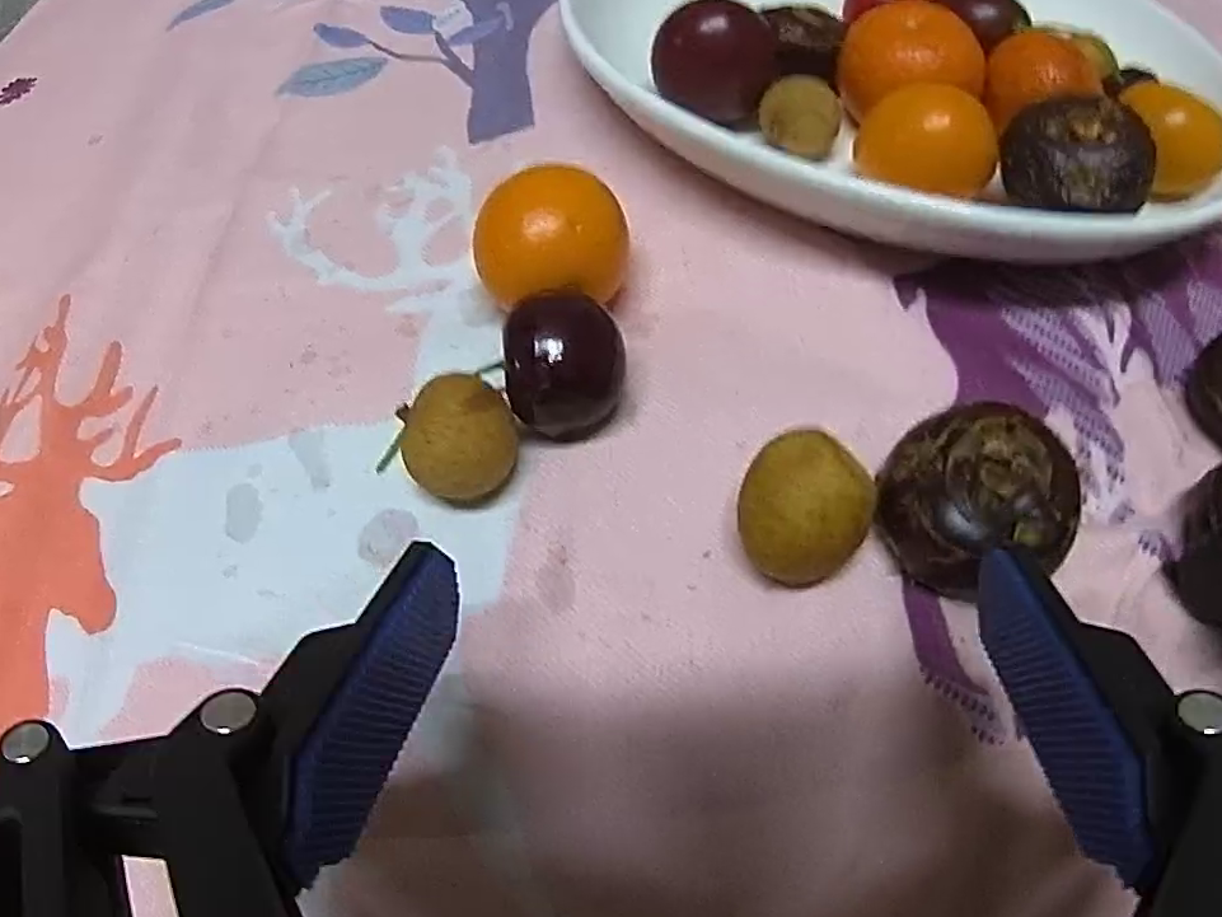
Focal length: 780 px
Counting pixel columns from the left edge, does the dark cherry seen at (562, 361) sit in a higher-numbered column than the chestnut?
no
If this photo were rotated a quarter turn counterclockwise, would the chestnut end up below or above the dark cherry seen at (562, 361)?
above
